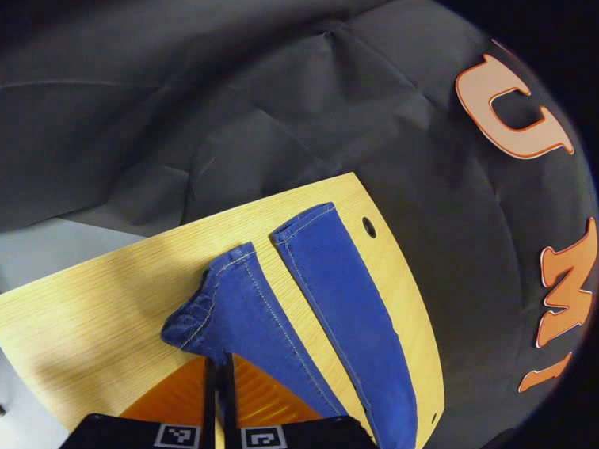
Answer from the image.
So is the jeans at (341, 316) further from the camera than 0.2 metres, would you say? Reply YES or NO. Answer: YES
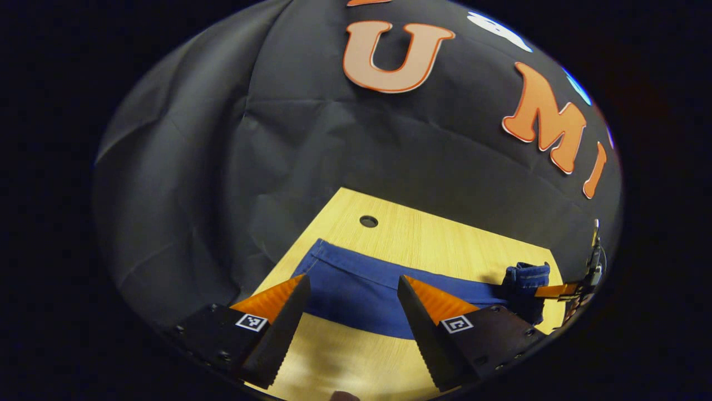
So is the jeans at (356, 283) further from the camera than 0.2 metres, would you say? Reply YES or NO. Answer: YES
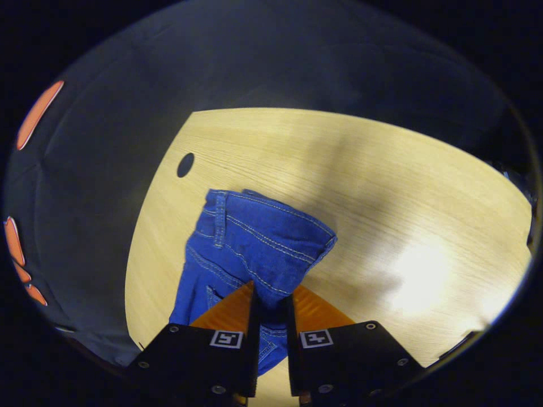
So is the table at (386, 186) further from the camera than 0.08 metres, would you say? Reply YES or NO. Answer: YES
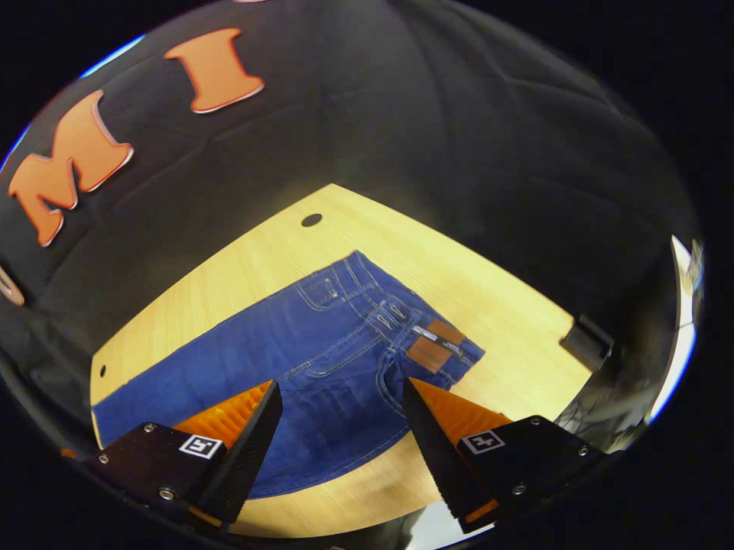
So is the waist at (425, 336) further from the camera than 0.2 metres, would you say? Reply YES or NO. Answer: YES
